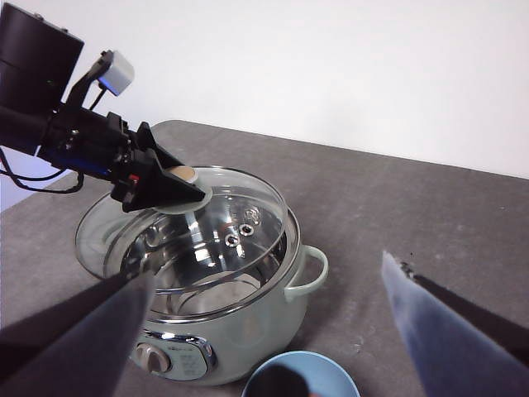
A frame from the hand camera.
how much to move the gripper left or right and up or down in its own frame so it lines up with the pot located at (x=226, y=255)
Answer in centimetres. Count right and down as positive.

-6.2, 19.9

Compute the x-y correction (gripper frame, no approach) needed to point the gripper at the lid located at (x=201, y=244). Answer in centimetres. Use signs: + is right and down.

-9.8, 18.0

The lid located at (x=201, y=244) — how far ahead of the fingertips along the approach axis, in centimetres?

35.2

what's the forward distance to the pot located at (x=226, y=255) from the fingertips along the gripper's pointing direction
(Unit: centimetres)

35.2

